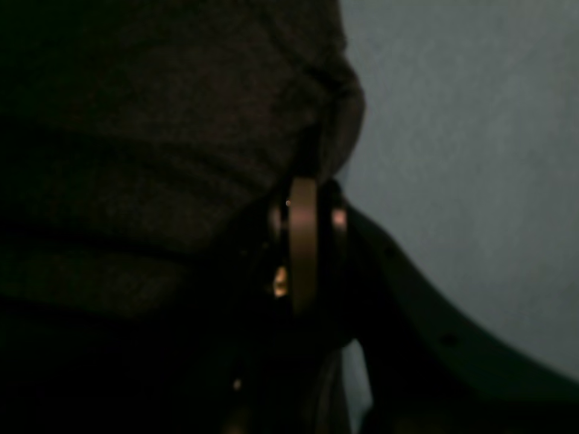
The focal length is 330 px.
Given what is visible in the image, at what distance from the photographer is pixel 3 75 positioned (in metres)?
0.128

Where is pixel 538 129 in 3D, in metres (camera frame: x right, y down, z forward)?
(0.103, -0.036, 0.128)

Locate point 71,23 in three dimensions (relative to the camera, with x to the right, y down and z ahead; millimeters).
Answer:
(-80, -71, 128)

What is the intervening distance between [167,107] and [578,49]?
0.167 m

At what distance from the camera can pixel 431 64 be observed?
13.2 cm

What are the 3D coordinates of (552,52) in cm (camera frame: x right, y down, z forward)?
(10.9, -6.8, 12.8)

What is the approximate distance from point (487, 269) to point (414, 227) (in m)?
0.035

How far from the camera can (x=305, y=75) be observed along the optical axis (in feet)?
0.397

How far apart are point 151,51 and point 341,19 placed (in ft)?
0.246

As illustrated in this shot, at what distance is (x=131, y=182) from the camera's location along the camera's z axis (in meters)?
0.122

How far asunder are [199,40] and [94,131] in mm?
50

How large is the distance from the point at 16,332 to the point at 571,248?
0.700 ft

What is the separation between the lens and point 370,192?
0.133m

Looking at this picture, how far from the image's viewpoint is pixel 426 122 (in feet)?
0.434

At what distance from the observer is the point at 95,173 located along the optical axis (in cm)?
12.3

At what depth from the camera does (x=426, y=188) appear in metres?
0.132

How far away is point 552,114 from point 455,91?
41mm

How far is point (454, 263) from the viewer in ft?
0.429
